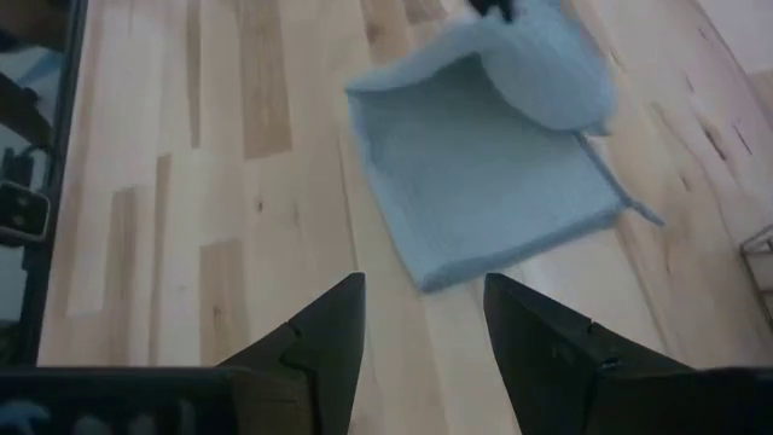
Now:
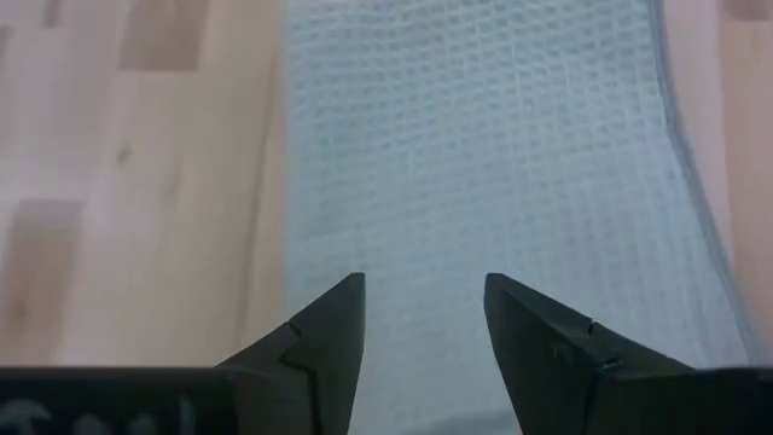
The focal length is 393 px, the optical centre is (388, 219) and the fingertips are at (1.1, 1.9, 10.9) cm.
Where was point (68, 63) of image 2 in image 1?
[212, 164]
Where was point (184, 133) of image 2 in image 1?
[294, 185]
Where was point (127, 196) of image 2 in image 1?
[268, 230]
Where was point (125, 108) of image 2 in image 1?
[253, 179]
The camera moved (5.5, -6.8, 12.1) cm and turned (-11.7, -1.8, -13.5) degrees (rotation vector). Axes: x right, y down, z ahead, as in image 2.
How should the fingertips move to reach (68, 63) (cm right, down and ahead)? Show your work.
Same point in image 1: (212, 164)
Lens distortion: small
Corrected for the turn = (212, 164) rotated by (11.7, 1.8, 13.5) degrees = (244, 39)
Shift in x = 244 - 68 = 176 px
Pixels from centre = 244 - 388 = -144 px
Depth = (focal length * move right - pixels from centre * move ahead) / shift = (393 * 5.5 - (-144) * 12.1) / 176 = (2161.5 - (-1742.4)) / 176 = 3903.9 / 176 = 22.2 cm
Right of the camera ≈ -18.4 cm
Down from the camera ≈ -9.0 cm
From the fingertips = (right, down, depth) - fingertips = (-18.4, -9.0, 22.2) - (1.1, 1.9, 10.9) = (-19.5, -10.9, 11.3) cm
Between the fingers? no
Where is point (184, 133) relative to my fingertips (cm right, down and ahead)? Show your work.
Same point in image 1: (294, 185)
Lens distortion: small
Corrected for the turn = (294, 185) rotated by (11.7, 1.8, 13.5) degrees = (324, 82)
Shift in x = 324 - 184 = 140 px
Pixels from centre = 324 - 388 = -64 px
Depth = (focal length * move right - pixels from centre * move ahead) / shift = (393 * 5.5 - (-64) * 12.1) / 140 = (2161.5 - (-774.4)) / 140 = 2935.9 / 140 = 21.0 cm
Right of the camera ≈ -11.1 cm
Down from the camera ≈ -4.6 cm
From the fingertips = (right, down, depth) - fingertips = (-11.1, -4.6, 21.0) - (1.1, 1.9, 10.9) = (-12.2, -6.5, 10.1) cm
Between the fingers? no
